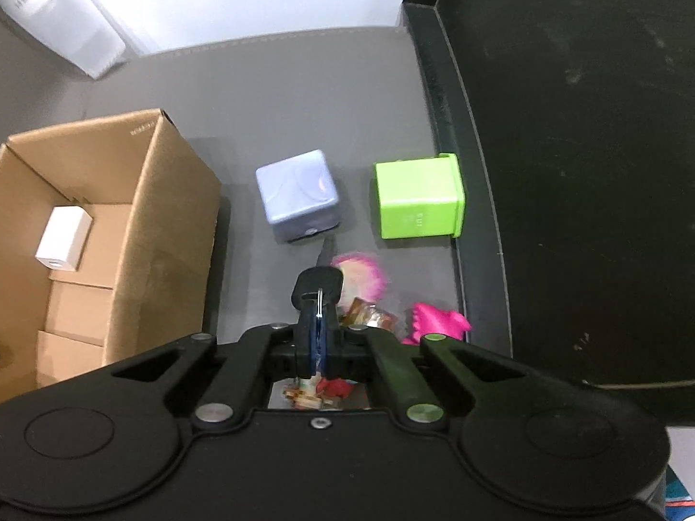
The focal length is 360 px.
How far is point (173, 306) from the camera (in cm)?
16.3
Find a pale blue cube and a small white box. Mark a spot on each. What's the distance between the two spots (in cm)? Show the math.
Pale blue cube: pixel (299, 200), depth ≈ 20.1 cm
Small white box: pixel (63, 238), depth ≈ 20.5 cm
Offset across the image ≈ 17.2 cm
Depth offset = 20.5 − 20.1 = 0.4 cm
Total distance = √(offset across the image² + depth offset²) = √(17.2² + 0.4²) = 17.2 cm
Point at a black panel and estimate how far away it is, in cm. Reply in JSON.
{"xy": [575, 147], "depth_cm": 14.7}
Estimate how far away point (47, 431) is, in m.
0.040
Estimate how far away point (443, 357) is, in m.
0.077
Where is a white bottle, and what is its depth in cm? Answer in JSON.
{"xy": [51, 7], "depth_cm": 20.0}
